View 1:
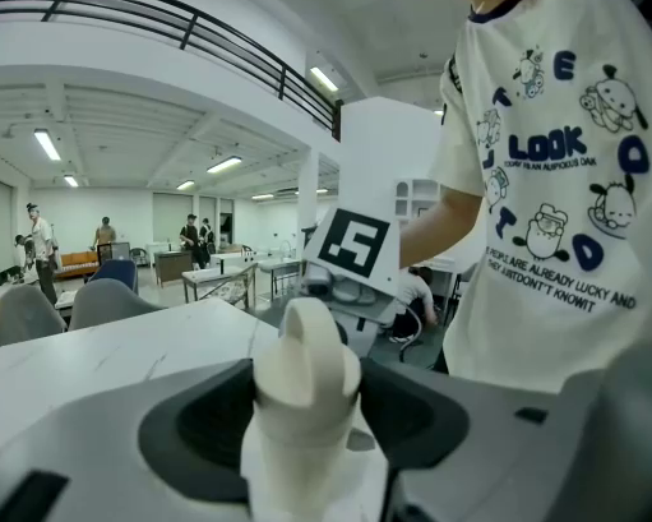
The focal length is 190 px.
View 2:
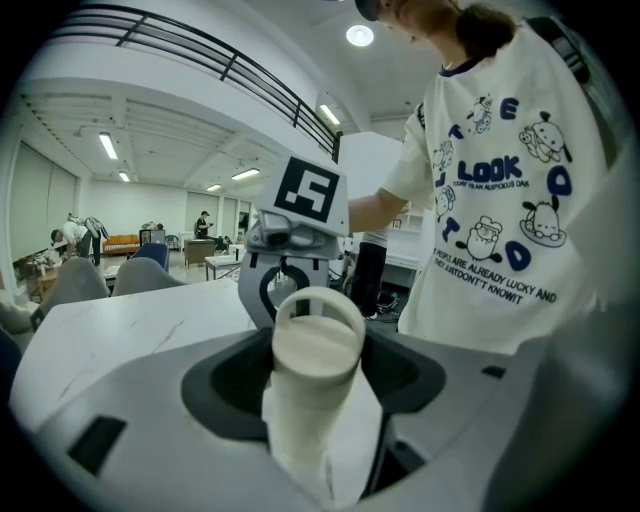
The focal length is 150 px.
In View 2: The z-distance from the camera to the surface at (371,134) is 3.0 meters.
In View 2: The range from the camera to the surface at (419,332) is 0.2 meters.
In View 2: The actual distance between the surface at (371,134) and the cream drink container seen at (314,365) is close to 4.4 meters.
